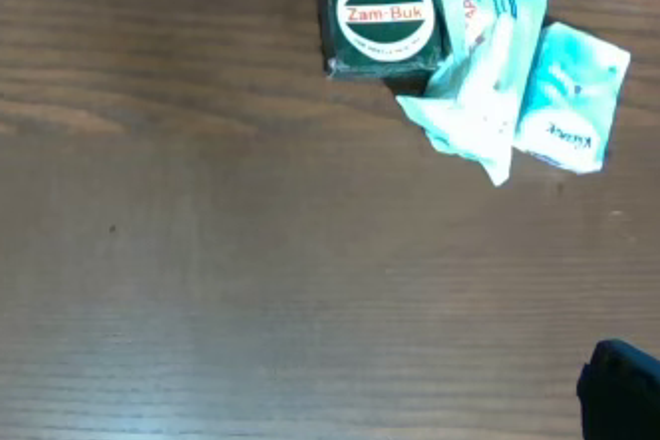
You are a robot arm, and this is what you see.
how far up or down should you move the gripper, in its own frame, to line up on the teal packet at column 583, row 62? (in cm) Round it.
4 cm down.
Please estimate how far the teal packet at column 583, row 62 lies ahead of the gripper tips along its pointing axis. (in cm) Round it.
28 cm.
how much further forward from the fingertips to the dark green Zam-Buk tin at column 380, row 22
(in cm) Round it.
29 cm.
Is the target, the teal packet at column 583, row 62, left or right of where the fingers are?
Right.
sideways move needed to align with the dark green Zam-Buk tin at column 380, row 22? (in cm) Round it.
7 cm right.
